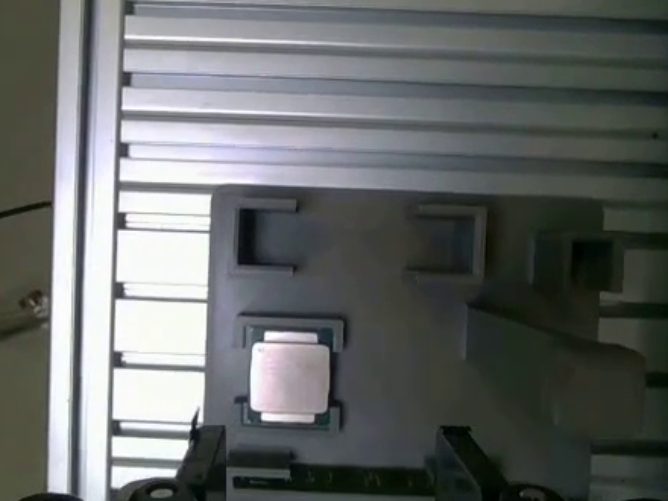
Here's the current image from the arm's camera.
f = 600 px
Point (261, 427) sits 329 mm from the camera.
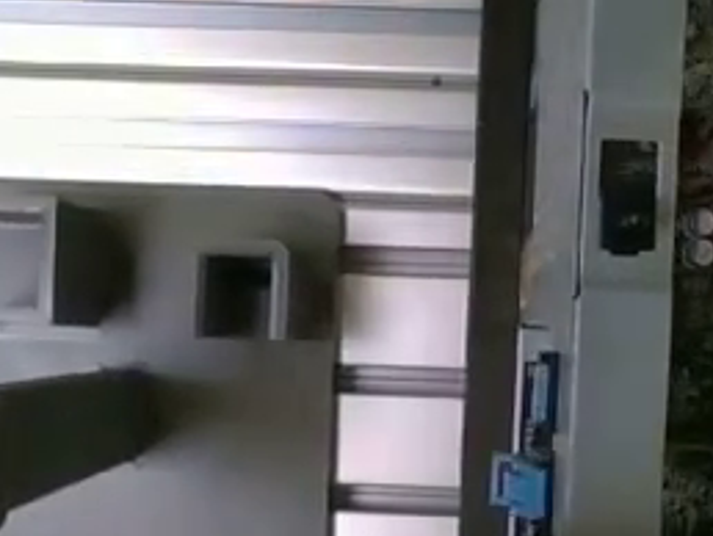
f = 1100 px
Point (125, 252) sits 367 mm from the camera.
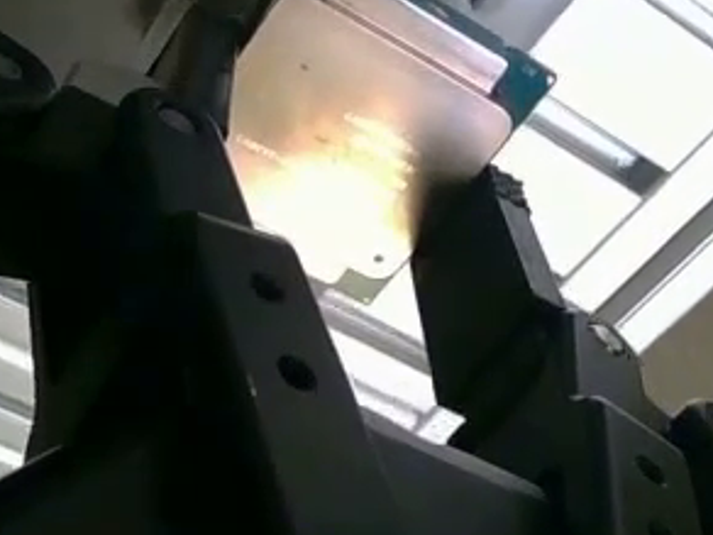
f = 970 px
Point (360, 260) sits 157 mm from the camera.
